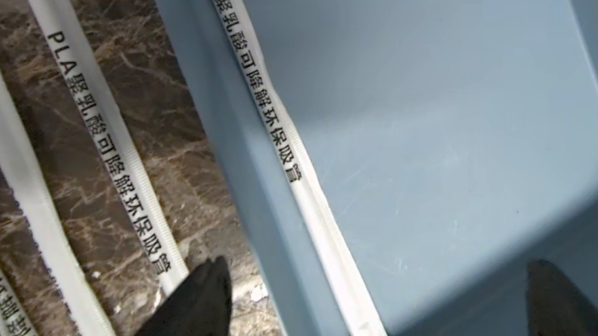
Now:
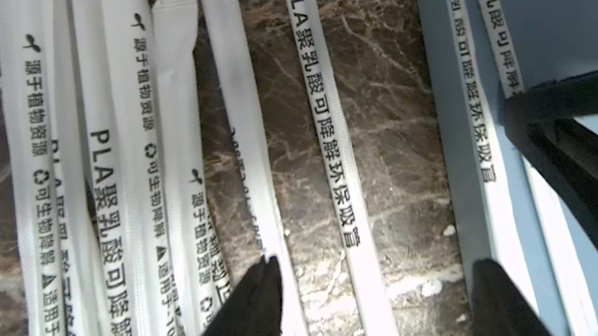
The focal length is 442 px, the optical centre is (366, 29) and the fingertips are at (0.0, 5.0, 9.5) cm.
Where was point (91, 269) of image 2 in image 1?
out of view
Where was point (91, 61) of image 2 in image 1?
out of view
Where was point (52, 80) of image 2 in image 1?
out of view
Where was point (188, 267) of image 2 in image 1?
out of view
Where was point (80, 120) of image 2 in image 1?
out of view
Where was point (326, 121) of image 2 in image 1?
[113, 159]
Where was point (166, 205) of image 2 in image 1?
out of view
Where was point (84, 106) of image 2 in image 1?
out of view
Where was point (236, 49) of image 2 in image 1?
[3, 111]
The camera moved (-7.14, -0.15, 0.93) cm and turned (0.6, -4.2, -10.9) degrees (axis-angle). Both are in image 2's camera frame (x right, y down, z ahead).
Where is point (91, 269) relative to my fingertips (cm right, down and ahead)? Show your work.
Same point in image 1: out of view, so can't triangulate
Depth ≈ 13.1 cm
Right of the camera ≈ -8.2 cm
Down from the camera ≈ 6.7 cm
Offset = (right, down, depth) - fingertips = (-8.2, 6.7, 13.1) - (0.0, 5.0, 9.5) = (-8.2, 1.7, 3.6) cm
Between the fingers? no
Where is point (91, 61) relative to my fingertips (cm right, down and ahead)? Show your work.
Same point in image 1: out of view, so can't triangulate
Depth ≈ 13.2 cm
Right of the camera = (x - centre x) * depth / focal length = (91 - 366) * 13.2 / 442 = -8.2 cm
Down from the camera = (y - centre y) * depth / focal length = (61 - 29) * 13.2 / 442 = 1.0 cm
Offset = (right, down, depth) - fingertips = (-8.2, 1.0, 13.2) - (0.0, 5.0, 9.5) = (-8.2, -4.0, 3.7) cm
Between the fingers? no
